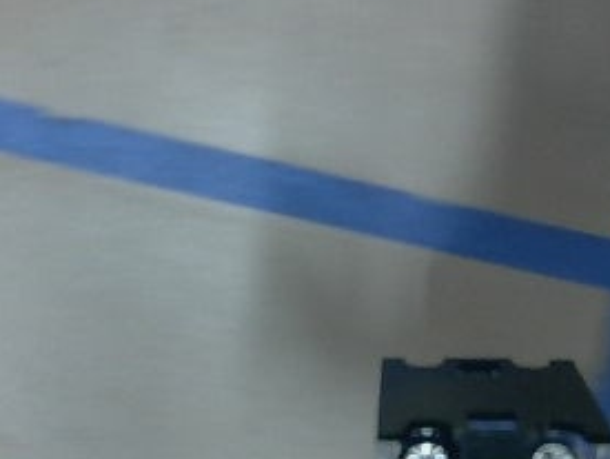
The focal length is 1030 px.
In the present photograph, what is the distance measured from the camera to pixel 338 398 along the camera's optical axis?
0.217 m

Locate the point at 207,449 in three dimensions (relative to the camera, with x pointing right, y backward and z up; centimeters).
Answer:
(-2.1, -22.3, -4.7)

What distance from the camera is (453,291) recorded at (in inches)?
8.28

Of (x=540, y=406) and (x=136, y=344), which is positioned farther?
(x=136, y=344)

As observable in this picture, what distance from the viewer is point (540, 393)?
13.5 cm

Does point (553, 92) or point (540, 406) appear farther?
point (553, 92)

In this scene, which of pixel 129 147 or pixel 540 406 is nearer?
pixel 540 406

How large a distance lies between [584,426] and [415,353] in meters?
0.089

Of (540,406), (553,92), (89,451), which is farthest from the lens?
(89,451)

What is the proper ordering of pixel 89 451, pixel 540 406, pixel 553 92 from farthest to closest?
pixel 89 451
pixel 553 92
pixel 540 406

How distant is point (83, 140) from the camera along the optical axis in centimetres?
21.2

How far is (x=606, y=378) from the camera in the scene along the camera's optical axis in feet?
0.691

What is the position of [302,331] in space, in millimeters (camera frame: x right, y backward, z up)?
(0, -215, -21)

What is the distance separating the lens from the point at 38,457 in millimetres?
227

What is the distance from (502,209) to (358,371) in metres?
0.046

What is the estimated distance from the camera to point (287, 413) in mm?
219

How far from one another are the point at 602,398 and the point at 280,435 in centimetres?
6.8

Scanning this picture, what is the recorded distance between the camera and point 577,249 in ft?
0.675

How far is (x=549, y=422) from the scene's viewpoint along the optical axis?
0.125m

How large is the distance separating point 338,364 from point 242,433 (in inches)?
1.01

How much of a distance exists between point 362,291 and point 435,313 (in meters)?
0.016

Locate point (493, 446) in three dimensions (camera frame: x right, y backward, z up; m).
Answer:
(0.023, -0.122, -0.026)
